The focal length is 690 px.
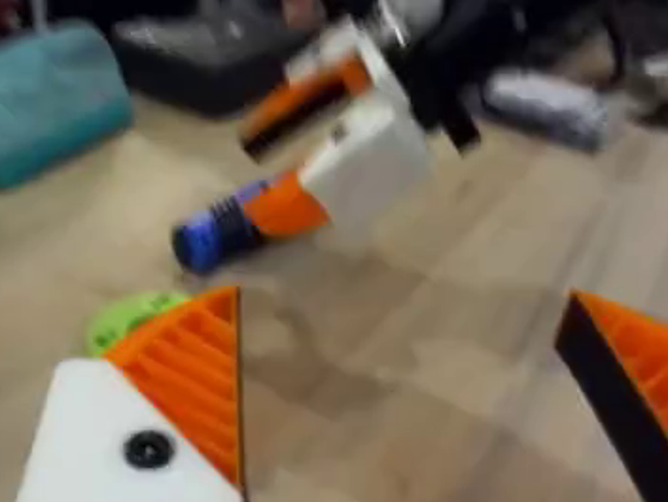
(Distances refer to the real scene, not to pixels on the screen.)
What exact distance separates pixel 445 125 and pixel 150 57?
505mm

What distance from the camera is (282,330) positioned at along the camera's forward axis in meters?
0.47

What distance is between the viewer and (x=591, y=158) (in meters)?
0.82

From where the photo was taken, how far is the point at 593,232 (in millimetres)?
668

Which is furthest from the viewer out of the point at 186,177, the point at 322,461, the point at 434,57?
the point at 186,177

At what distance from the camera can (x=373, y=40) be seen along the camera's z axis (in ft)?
1.21

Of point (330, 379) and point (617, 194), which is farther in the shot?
point (617, 194)

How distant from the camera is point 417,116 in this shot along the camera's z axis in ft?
1.16

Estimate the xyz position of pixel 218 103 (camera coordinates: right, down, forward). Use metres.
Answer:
(-0.127, -0.161, 0.752)

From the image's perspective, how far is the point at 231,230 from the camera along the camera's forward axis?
0.52 m

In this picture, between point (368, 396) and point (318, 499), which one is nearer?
point (318, 499)

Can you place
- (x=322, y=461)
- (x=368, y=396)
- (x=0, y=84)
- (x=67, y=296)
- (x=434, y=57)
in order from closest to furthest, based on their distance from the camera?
(x=434, y=57) → (x=322, y=461) → (x=368, y=396) → (x=67, y=296) → (x=0, y=84)

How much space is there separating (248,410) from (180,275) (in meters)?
0.14

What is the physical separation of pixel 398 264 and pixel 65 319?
265 mm

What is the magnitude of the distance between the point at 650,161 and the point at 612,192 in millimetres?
117

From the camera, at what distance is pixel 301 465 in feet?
1.23

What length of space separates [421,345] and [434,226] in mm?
175

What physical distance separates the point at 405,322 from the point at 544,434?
119 millimetres

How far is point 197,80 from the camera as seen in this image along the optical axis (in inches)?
29.35

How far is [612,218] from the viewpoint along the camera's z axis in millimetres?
696

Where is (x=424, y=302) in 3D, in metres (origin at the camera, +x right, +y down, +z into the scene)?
(0.067, 0.039, 0.530)

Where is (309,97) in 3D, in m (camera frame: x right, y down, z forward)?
(-0.016, -0.093, 0.427)
